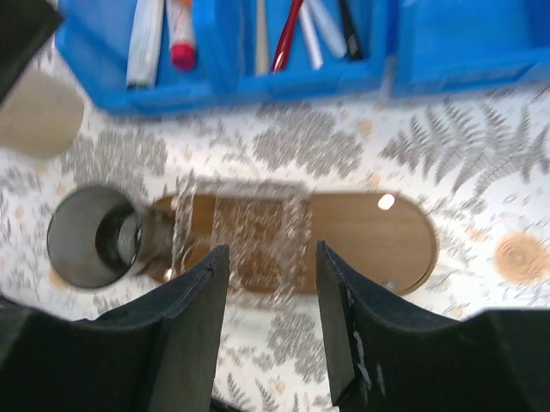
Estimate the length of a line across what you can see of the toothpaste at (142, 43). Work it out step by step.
Physical span ≈ 3.6 cm
Edges: (131, 42), (160, 45)
Span in pixels = √((160 − 131)² + (45 − 42)²) = 29 px
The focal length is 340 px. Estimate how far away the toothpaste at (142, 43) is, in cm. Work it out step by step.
Depth = focal length × physical span / span in pixels = 340 × 3.6 / 29 = 42.2 cm
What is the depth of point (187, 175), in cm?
39.5
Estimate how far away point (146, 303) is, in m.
0.084
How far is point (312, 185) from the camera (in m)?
0.363
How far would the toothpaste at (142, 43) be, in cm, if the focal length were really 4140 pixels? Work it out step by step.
Depth = focal length × physical span / span in pixels = 4140 × 3.6 / 29 = 513.9 cm
